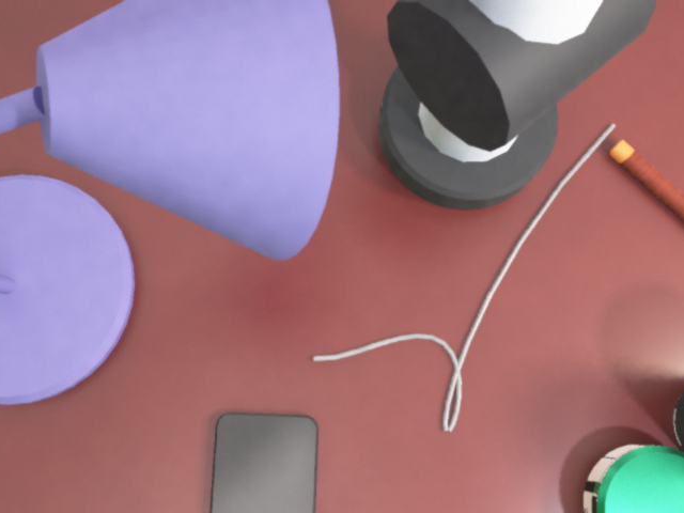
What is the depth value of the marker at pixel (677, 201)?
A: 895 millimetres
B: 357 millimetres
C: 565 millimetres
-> C
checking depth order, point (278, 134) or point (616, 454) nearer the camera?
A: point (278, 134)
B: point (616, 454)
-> A
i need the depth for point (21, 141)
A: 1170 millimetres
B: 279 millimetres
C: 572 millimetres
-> C
